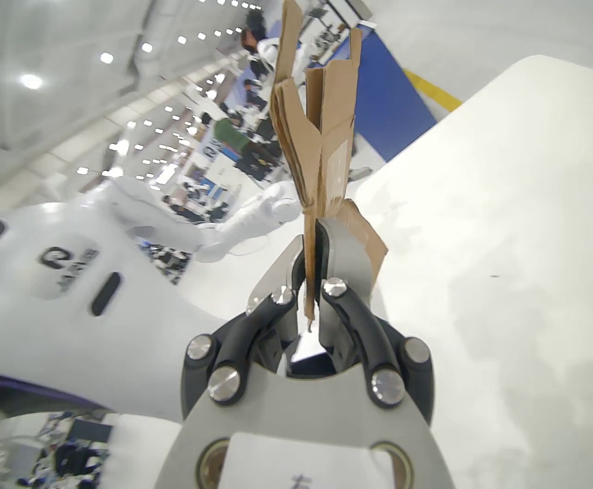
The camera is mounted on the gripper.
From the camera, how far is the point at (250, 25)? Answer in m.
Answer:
1.880 m.
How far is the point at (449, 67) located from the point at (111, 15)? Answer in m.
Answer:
5.593 m.
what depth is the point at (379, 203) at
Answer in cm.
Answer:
66.8 cm.
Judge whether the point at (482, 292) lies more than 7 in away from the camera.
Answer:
Yes.
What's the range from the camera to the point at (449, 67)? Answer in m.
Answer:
1.829 m.
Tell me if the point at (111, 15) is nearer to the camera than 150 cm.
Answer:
No.
